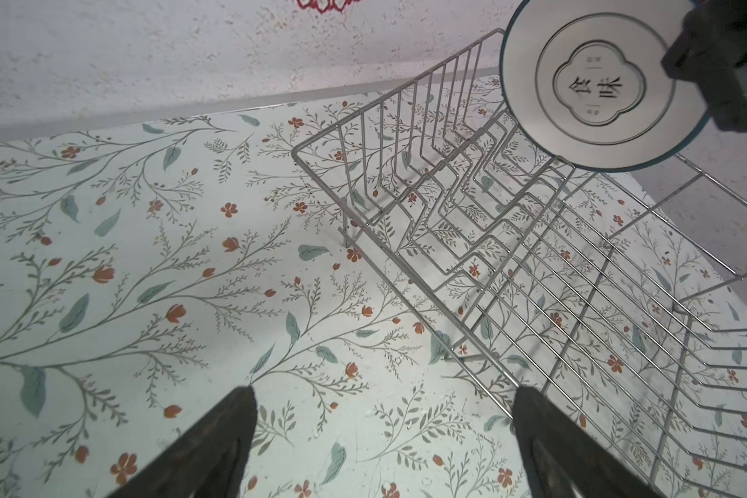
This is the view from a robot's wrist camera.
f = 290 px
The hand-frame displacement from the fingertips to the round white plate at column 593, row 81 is 19.3cm right, 9.0cm up and 22.9cm forward.
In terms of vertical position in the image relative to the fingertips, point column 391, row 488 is further down.
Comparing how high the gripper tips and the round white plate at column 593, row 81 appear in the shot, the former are lower.
